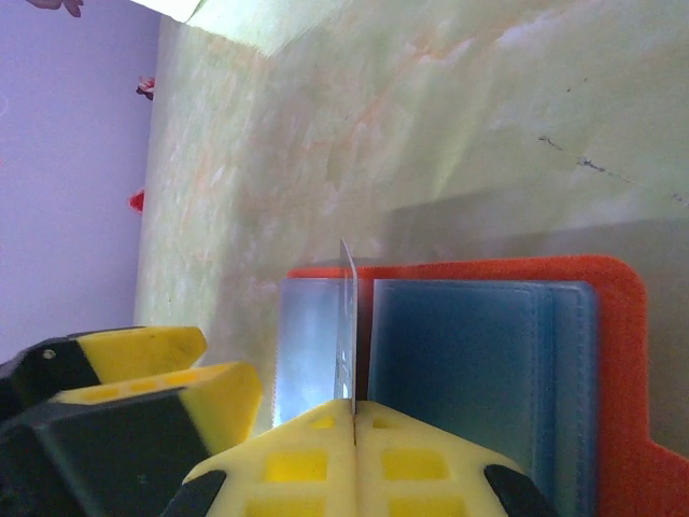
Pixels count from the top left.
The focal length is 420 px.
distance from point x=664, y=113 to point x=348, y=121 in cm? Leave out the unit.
11.0
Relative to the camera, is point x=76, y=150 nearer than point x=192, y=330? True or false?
false
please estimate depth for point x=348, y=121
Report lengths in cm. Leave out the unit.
16.7
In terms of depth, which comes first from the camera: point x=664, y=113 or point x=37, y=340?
point x=664, y=113
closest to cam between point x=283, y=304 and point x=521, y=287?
point x=521, y=287
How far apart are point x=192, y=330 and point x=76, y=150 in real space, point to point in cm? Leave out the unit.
48.4
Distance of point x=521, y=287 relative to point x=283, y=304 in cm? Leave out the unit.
12.3
